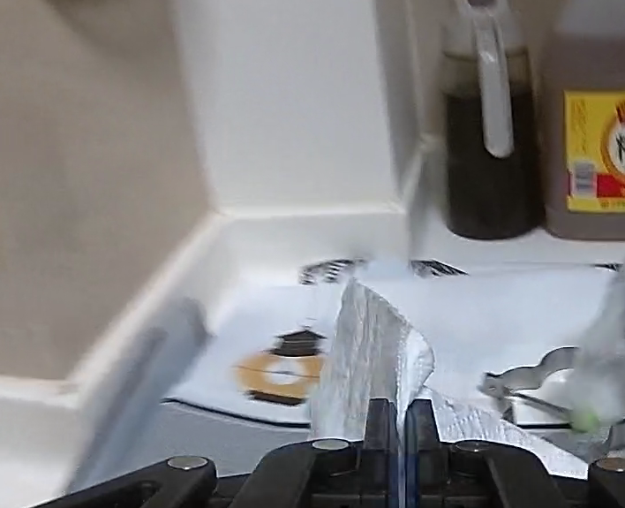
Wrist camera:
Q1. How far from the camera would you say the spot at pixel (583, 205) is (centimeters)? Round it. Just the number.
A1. 48

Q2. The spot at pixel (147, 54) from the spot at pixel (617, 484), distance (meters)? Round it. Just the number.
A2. 0.41

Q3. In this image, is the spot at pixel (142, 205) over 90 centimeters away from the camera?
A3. No

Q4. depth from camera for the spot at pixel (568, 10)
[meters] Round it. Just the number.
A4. 0.43

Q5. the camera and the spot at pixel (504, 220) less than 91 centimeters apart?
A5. Yes

